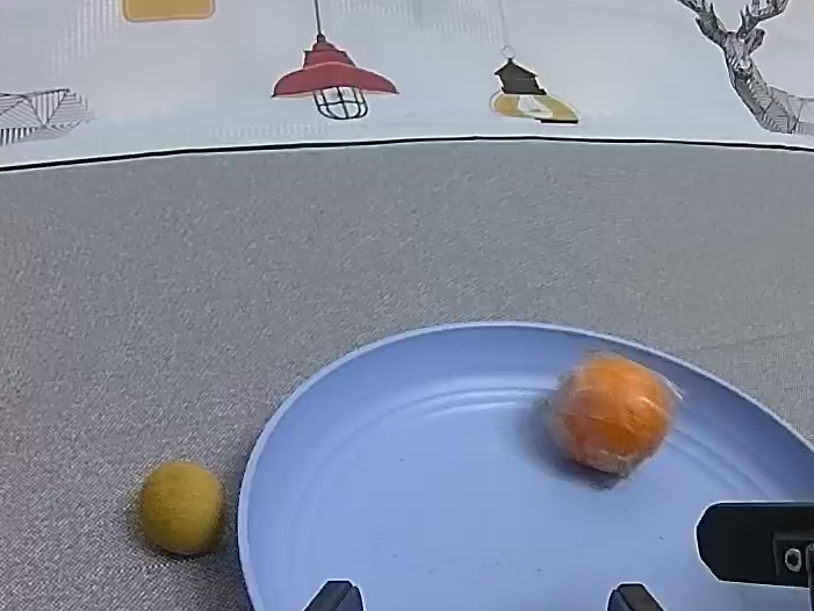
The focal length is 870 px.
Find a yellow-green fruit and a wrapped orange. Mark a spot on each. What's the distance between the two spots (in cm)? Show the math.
Yellow-green fruit: at (179, 508), depth ≈ 23.2 cm
Wrapped orange: at (612, 411), depth ≈ 28.5 cm
Difference across the image ≈ 13.1 cm
Depth difference = 28.5 - 23.2 = 5.3 cm
Straight-line distance = sqrt(difference across the image^2 + depth difference^2) = sqrt(13.1^2 + 5.3^2) = 14.1 cm
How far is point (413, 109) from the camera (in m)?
0.53
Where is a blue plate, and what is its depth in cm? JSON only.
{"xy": [398, 452], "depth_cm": 28.5}
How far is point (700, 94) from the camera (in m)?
0.65
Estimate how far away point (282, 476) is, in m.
0.25
